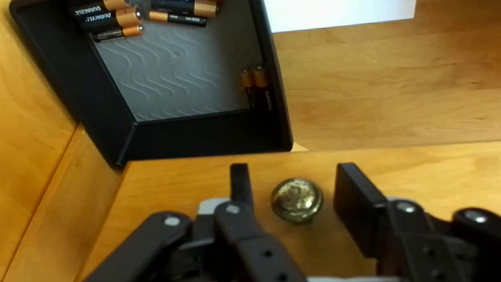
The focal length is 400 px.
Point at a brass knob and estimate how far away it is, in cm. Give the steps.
Position in the image: (296, 197)
Edge pixels: (271, 200), (322, 200)
Size in pixels = 322 - 271 = 51 px
True size ≈ 2.1 cm
Distance = focal length × true size / size in pixels = 400 × 2.1 / 51 = 16.5 cm
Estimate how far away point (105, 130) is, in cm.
36.2
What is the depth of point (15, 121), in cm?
29.2
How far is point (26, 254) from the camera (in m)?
0.285
